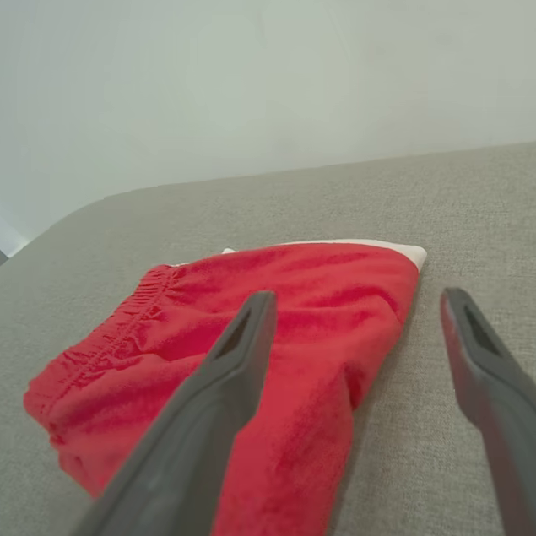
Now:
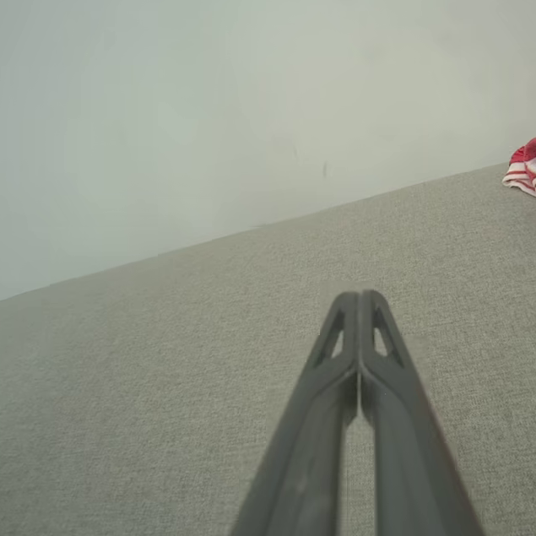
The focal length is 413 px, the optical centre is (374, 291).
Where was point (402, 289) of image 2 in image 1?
out of view
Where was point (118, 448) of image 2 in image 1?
hidden
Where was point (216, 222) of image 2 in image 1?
[352, 138]
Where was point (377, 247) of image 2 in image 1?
out of view
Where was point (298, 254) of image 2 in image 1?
[492, 215]
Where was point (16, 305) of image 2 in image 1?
[141, 209]
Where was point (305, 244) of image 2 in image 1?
[501, 201]
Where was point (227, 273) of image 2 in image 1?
[392, 224]
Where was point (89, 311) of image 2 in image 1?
[222, 239]
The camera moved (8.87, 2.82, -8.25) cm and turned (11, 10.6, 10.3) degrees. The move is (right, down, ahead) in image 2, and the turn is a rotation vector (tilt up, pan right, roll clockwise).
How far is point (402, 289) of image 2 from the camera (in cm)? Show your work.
Same point in image 1: out of view, so can't triangulate
Estimated depth ≈ 27.9 cm
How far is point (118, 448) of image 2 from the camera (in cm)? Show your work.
Same point in image 1: hidden, so can't triangulate
Estimated depth ≈ 23.6 cm
